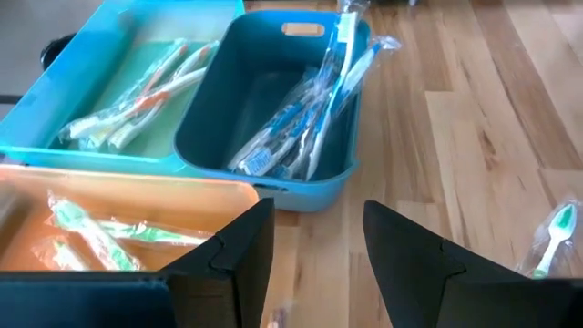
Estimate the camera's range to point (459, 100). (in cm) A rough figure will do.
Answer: 33 centimetres
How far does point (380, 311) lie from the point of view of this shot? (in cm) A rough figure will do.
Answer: 22 centimetres
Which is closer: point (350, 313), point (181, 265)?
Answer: Point (181, 265)
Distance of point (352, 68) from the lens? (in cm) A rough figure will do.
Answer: 29 centimetres
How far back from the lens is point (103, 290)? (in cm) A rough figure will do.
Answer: 3 centimetres
